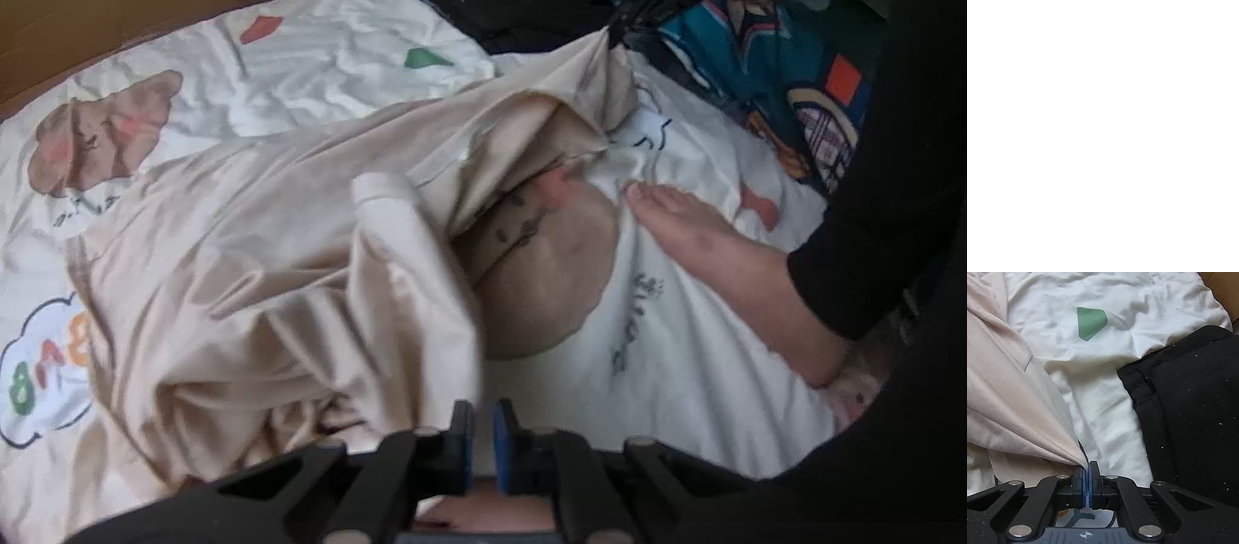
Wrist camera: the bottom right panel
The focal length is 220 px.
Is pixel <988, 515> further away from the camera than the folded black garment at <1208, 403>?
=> no
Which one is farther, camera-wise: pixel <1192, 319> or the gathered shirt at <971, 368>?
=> Pixel <1192, 319>, by depth.
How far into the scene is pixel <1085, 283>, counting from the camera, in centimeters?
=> 29.4 centimeters from the camera.
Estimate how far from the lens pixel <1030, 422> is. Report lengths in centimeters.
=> 15.2 centimeters, roughly.
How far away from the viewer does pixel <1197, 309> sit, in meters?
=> 0.329 meters or so.
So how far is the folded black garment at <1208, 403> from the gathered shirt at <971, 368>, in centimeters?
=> My estimate is 26.5 centimeters.
